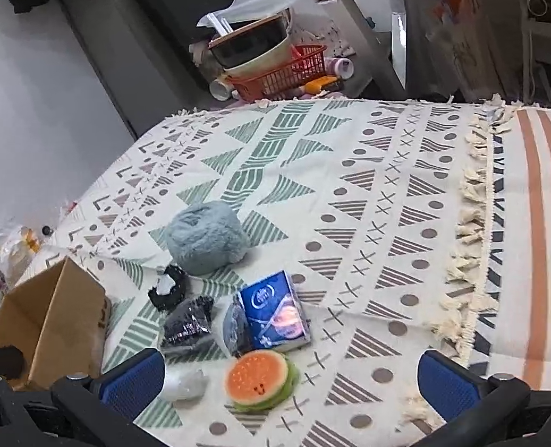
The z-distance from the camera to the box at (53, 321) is 38 centimetres.
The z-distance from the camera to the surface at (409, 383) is 29 centimetres.
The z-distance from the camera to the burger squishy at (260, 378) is 32 centimetres.
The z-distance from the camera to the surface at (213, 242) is 42 centimetres.
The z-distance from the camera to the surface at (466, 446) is 6 centimetres.
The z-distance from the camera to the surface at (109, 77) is 166 centimetres.
